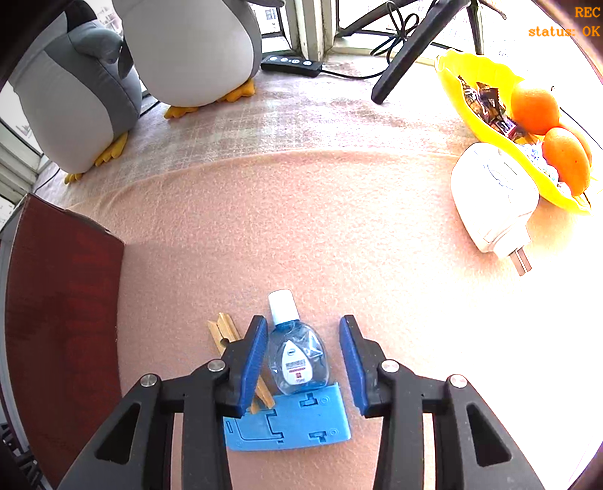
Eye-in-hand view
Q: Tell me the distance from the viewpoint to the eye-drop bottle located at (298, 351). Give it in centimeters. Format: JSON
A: {"estimate_cm": 10.7}
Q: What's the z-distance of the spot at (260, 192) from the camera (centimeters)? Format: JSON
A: {"estimate_cm": 15.2}
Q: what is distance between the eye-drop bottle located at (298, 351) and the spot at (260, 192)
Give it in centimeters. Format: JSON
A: {"estimate_cm": 10.4}
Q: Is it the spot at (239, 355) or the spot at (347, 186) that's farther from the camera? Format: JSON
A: {"estimate": "spot at (347, 186)"}
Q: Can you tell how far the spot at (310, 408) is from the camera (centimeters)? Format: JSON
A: {"estimate_cm": 10.9}
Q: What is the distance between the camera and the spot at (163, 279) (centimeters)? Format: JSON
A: {"estimate_cm": 14.3}
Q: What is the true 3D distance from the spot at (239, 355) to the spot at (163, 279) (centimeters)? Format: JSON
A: {"estimate_cm": 9.7}
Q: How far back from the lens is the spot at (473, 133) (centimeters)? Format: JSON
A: {"estimate_cm": 12.6}
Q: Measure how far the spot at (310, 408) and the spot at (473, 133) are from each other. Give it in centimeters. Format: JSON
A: {"estimate_cm": 22.5}
